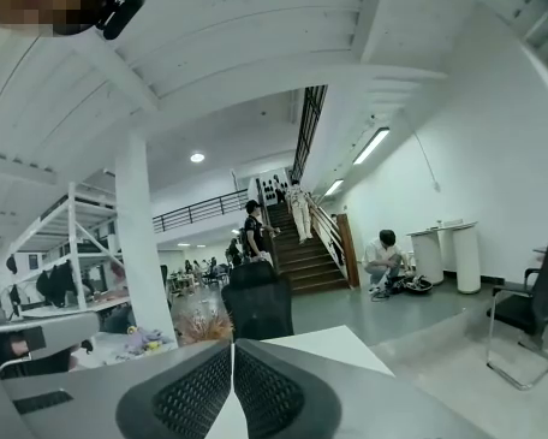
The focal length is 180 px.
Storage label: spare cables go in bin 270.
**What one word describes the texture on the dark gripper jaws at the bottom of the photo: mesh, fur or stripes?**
Mesh

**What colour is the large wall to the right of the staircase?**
White

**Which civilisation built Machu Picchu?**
The Inca

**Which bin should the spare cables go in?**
The spare cables should go in bin 270.

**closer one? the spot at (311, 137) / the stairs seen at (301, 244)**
The spot at (311, 137).

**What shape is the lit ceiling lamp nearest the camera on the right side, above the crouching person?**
It is a long, thin rectangle.

